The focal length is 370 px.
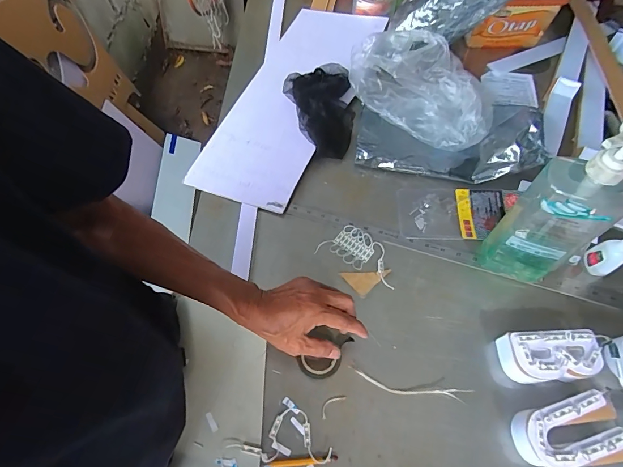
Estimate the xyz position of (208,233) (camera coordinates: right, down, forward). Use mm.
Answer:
(-189, 1, 683)

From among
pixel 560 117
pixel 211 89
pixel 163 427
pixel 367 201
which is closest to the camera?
pixel 163 427

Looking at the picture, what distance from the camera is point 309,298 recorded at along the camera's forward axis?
443mm

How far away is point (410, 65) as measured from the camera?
67.0 centimetres

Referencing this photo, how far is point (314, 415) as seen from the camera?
1.595 ft

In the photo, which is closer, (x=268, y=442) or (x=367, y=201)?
(x=268, y=442)

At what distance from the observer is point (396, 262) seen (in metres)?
0.58

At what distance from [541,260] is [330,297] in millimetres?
298

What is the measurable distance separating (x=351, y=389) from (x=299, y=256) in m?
0.21

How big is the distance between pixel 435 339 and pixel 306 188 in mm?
324

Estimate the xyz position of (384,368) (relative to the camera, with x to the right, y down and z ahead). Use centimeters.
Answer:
(10.1, 18.7, 51.2)

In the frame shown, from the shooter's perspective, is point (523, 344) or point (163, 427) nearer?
point (163, 427)

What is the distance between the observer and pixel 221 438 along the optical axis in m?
0.47

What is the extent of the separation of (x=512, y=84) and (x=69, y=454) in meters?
0.93

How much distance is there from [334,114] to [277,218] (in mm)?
237

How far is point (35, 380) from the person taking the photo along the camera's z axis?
238mm

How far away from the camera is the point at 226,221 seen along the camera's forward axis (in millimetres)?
669

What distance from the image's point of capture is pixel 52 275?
285mm

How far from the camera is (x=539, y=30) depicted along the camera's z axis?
0.80 metres

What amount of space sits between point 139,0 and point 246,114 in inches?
57.44

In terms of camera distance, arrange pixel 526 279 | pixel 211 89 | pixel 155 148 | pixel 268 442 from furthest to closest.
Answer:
pixel 211 89 > pixel 155 148 > pixel 526 279 > pixel 268 442

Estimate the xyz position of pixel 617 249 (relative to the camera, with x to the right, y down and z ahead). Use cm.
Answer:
(43.9, 2.2, 53.1)
